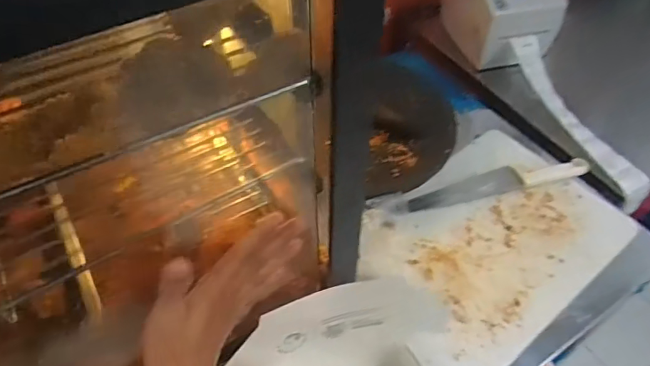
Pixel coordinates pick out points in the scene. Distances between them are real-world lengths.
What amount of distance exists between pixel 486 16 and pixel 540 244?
1.644 ft

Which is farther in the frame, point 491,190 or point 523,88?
point 523,88

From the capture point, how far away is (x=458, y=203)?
81.2cm

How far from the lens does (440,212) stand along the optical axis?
31.47 inches

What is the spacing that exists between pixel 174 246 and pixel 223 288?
16.4cm

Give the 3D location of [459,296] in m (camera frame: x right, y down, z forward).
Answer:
(0.194, 0.163, 0.718)

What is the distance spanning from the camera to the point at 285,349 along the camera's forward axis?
0.594 m

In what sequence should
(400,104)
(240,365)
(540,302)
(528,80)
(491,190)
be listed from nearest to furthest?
(240,365), (540,302), (491,190), (400,104), (528,80)

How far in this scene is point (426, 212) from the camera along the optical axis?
793 millimetres

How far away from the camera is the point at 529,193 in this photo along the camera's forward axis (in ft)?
2.768

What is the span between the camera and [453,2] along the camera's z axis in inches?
45.00

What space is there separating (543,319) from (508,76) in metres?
0.568

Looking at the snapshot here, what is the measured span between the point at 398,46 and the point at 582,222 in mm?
631

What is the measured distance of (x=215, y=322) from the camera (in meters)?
0.410

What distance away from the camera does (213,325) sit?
408 mm

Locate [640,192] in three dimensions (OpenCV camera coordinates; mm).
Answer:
(563, 16, 885)

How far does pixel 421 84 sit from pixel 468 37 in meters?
0.287

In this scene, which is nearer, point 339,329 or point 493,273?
point 339,329

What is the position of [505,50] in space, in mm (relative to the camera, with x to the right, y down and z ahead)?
(386, -284, 1064)

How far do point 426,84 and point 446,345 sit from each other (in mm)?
455

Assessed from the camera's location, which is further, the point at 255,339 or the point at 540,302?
the point at 540,302

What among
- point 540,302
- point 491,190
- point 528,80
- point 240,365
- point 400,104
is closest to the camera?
point 240,365

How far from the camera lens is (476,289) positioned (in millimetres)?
724
